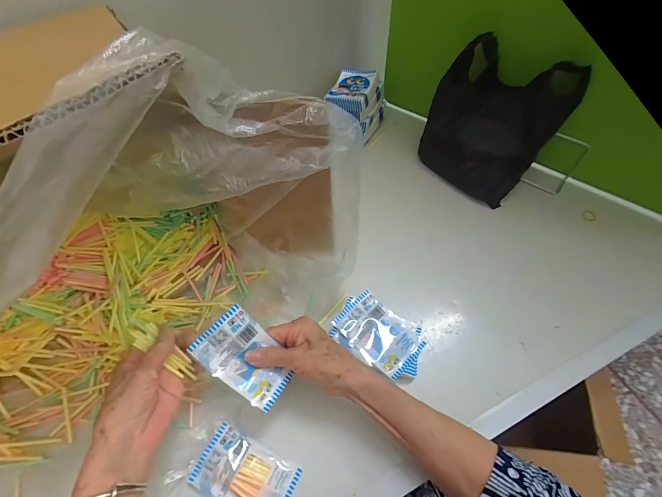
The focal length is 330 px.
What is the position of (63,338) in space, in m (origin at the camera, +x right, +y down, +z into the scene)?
(-0.341, 0.115, 0.425)

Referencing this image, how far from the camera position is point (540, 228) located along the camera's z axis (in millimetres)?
697

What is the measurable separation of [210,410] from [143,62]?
36.8 centimetres

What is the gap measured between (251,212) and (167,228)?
6.24 inches

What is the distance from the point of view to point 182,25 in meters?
0.67

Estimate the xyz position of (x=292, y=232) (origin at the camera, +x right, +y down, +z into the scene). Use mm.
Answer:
(-47, -20, 407)

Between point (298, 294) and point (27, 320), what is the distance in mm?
347

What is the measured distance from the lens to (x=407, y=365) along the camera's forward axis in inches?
16.03

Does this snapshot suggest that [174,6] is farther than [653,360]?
No

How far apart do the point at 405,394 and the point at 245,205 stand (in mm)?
277

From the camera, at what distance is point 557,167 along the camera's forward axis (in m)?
0.59

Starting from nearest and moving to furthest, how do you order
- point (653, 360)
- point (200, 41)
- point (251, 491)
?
1. point (251, 491)
2. point (200, 41)
3. point (653, 360)

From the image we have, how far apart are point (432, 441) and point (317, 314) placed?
0.20 meters

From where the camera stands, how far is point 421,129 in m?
0.61

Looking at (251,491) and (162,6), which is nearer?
(251,491)

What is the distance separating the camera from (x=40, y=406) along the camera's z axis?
40.3 centimetres

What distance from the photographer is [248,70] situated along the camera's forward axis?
737mm

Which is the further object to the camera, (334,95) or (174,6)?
(174,6)

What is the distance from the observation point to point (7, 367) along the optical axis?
0.40m

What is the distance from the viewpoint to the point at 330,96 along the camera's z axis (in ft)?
1.90

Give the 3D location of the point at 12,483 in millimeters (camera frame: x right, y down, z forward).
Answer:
(-344, 253, 358)

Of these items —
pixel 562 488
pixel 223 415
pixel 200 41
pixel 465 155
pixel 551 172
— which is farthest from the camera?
pixel 200 41

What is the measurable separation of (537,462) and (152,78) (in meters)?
0.94
